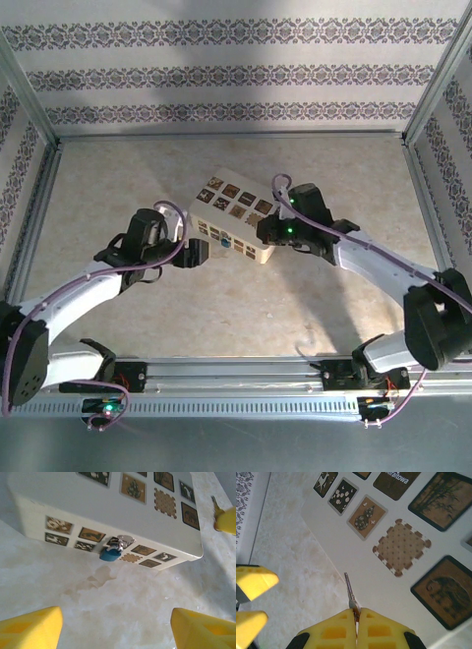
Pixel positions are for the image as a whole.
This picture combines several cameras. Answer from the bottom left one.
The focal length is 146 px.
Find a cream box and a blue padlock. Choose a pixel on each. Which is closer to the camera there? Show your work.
Cream box: at (111, 512), depth ≈ 15.3 cm
Blue padlock: at (111, 554), depth ≈ 20.1 cm
Compare the depths: 15.3 < 20.1
Closer to the camera: cream box
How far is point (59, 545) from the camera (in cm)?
20.5
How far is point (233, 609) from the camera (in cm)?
33.8
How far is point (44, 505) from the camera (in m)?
0.12
